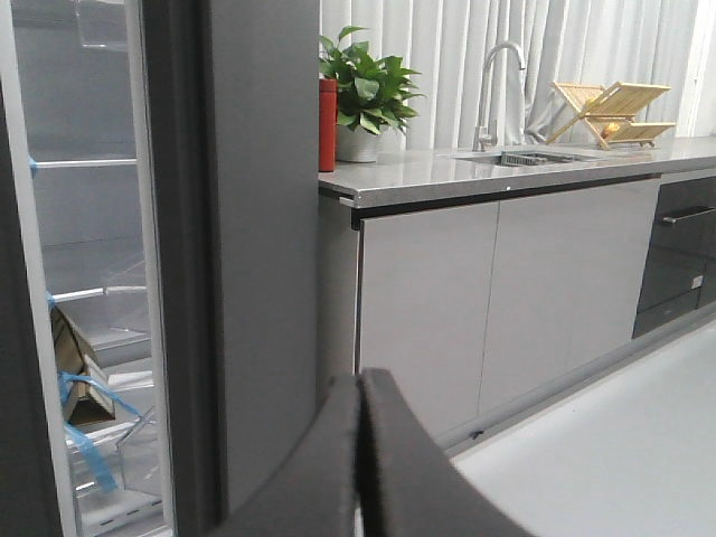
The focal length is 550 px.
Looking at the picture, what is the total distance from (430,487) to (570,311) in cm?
213.6

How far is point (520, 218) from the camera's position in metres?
1.73

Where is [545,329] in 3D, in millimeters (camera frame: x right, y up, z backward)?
(676, -262, -1958)

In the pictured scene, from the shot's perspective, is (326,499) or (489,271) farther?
(489,271)

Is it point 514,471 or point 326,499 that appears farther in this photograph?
point 514,471

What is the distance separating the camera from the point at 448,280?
5.102ft

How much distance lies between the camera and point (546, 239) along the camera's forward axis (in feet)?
6.08

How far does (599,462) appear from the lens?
58.46 inches

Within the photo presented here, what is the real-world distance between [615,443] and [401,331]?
2.309ft

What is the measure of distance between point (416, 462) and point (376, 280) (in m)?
1.30

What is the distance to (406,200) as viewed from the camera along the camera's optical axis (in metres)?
1.33

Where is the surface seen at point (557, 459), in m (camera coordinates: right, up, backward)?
(0.543, -0.543, -1.482)

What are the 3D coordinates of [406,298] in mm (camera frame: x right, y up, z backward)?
(138, -113, -1454)

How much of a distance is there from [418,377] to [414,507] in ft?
4.98

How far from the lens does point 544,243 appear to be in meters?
1.85

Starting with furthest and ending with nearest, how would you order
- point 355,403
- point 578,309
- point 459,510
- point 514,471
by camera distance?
point 578,309
point 514,471
point 355,403
point 459,510

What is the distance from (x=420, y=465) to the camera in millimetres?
78

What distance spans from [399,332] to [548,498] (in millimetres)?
532

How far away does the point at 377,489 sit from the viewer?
77 mm

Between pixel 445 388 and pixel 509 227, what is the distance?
52.9 cm

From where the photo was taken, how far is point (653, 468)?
1483 mm

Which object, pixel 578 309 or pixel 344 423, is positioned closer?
pixel 344 423

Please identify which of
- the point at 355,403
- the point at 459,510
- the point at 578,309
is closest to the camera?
the point at 459,510
